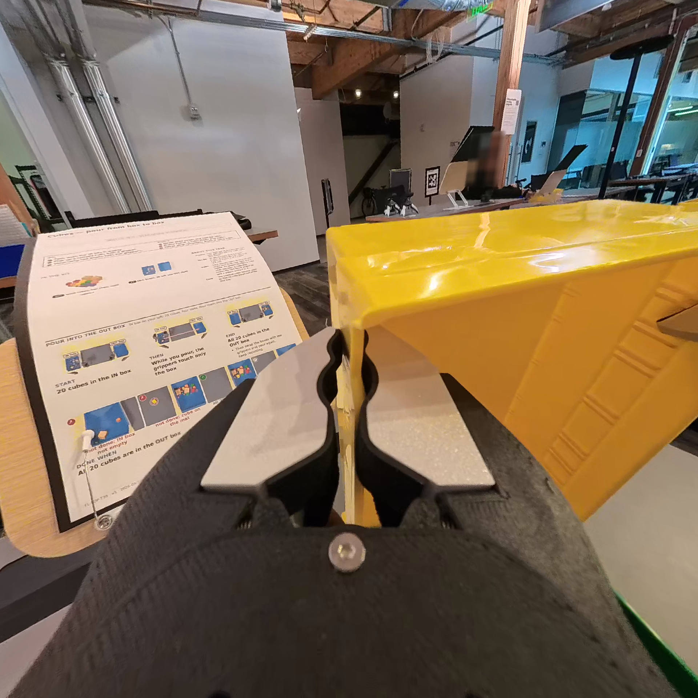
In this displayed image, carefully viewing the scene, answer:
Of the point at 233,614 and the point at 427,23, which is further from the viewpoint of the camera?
the point at 427,23

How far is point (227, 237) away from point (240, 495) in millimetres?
512

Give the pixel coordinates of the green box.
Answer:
(657, 649)

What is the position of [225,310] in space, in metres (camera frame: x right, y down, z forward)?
(-0.168, -0.052, 0.397)

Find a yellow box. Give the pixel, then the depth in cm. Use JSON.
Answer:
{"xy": [529, 302], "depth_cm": 20.8}

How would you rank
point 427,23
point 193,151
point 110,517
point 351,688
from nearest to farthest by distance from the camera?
point 351,688
point 110,517
point 193,151
point 427,23

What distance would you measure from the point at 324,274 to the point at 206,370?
4207 millimetres

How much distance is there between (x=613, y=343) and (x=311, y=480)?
9.19 inches

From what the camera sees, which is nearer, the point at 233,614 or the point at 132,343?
the point at 233,614

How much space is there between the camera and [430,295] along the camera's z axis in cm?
8.6

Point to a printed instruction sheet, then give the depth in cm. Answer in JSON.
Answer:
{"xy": [143, 340], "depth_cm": 35.4}

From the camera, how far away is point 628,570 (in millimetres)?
342

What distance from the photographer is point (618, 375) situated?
20.3 centimetres

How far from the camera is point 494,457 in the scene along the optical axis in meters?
0.069

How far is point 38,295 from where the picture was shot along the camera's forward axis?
35.2 cm

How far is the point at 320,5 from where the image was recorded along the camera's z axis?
3.097m

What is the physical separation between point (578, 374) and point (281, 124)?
16.563 ft

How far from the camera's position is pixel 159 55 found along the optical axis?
3.172 meters

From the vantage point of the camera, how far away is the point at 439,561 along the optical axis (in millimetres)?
48

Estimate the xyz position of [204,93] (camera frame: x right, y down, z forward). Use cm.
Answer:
(-172.2, -304.2, 348.9)
